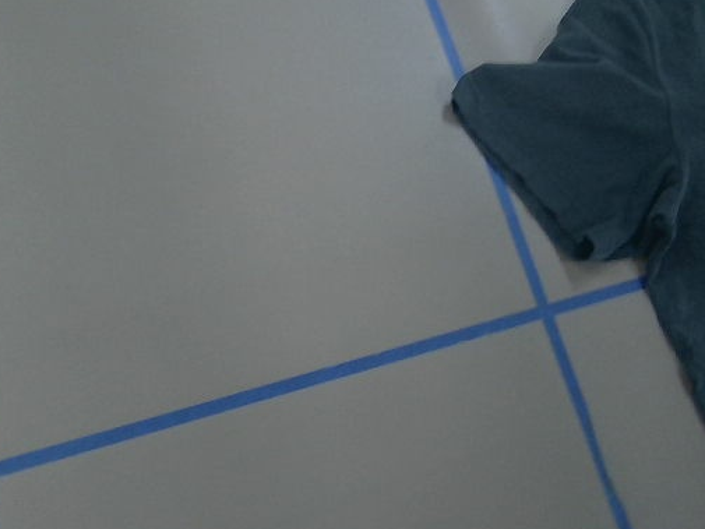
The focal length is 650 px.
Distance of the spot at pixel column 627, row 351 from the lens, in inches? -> 19.1
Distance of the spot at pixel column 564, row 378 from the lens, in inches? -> 18.7
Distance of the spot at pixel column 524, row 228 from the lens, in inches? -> 19.9
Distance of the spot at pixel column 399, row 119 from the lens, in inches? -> 20.6
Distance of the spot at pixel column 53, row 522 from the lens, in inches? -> 16.1
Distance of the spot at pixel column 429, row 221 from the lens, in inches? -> 19.7
